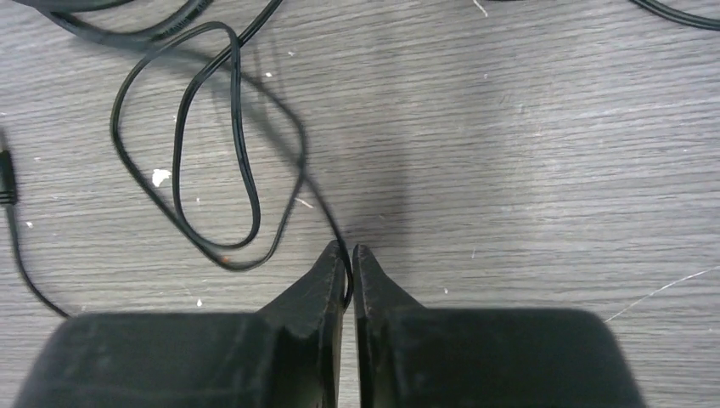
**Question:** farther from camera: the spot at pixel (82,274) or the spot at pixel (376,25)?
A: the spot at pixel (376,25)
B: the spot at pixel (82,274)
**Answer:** B

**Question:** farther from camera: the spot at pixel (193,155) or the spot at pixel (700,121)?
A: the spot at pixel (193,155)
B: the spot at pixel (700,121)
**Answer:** A

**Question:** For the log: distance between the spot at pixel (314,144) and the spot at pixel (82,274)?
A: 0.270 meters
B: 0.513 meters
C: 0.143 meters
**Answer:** C

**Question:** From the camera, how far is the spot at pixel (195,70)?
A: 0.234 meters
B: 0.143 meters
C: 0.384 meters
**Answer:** B

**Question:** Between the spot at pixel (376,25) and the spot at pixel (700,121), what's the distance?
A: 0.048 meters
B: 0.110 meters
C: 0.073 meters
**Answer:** B

